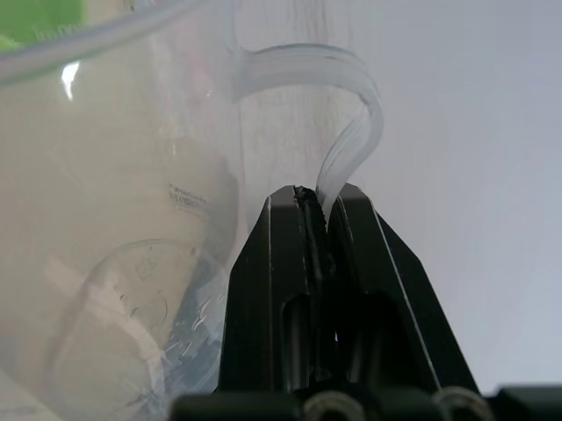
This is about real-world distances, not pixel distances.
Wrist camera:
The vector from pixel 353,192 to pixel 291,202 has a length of 1.4 centimeters.
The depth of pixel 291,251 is 6.4 centimeters.
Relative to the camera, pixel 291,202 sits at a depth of 7.4 centimeters.
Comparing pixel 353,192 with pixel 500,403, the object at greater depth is pixel 353,192.
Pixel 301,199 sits 7.6 centimeters from the camera.
